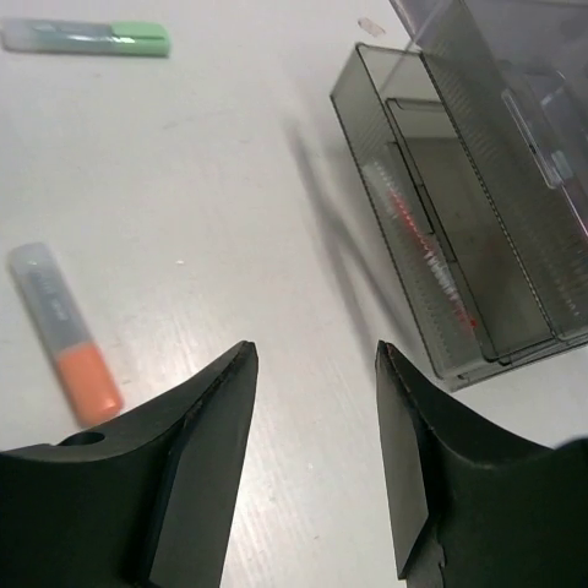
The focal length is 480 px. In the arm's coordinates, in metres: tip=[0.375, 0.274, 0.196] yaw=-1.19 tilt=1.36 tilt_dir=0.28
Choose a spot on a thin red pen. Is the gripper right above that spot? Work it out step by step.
Thin red pen: at (422, 245)
Where the gripper would land: (204, 443)
Error right in the image ≈ 0.113 m
Error up in the image ≈ 0.125 m
Image right, in the arm's axes = (cos(yaw), sin(yaw)) = (cos(-1.19), sin(-1.19)) = (0.372, -0.928)
Image up, in the arm's axes = (-sin(yaw), cos(yaw)) = (0.928, 0.372)
Move = error right × image right + error up × image up = 0.113 × (0.372, -0.928) + 0.125 × (0.928, 0.372) = (0.158, -0.058) m
New position = tip + move = (0.375, 0.274) + (0.158, -0.058) = (0.533, 0.216) m
Distance to move = √(0.158² + (-0.058)²) = 0.168 m
Lined up (within 0.02 m)? 0.168 ≥ 0.02, so no
